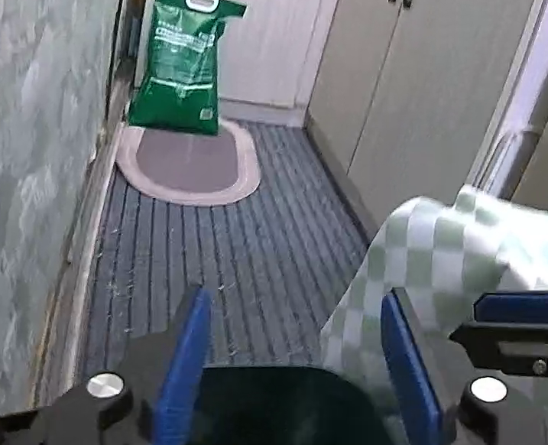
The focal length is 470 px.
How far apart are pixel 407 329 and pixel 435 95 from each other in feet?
2.722

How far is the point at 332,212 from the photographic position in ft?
3.854

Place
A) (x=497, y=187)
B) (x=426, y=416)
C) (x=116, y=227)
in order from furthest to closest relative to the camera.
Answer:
(x=116, y=227) → (x=497, y=187) → (x=426, y=416)

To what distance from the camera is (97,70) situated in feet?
2.424

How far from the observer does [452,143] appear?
2.542 ft

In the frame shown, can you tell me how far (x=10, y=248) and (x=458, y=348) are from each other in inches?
14.49

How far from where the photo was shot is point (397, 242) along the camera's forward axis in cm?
37.1

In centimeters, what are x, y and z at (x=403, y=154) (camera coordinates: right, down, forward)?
(26.9, -14.1, 94.7)

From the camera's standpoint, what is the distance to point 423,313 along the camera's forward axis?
322 millimetres

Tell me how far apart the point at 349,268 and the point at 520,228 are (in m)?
0.712

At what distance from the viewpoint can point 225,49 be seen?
54.50 inches

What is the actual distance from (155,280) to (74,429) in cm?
78.8

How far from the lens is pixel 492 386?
73 mm

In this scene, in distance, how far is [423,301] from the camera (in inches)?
12.72

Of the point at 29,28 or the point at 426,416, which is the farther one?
the point at 29,28

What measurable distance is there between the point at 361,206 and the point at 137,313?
604 mm

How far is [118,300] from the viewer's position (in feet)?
2.517

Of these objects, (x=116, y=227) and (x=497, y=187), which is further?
(x=116, y=227)

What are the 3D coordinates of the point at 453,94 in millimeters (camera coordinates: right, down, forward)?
(322, -226, 775)

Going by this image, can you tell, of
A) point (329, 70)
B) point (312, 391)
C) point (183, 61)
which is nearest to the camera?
point (312, 391)

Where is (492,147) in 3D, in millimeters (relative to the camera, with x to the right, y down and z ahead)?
(350, -115, 687)

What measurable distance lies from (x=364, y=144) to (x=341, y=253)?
278mm

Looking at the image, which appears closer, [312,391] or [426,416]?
[426,416]
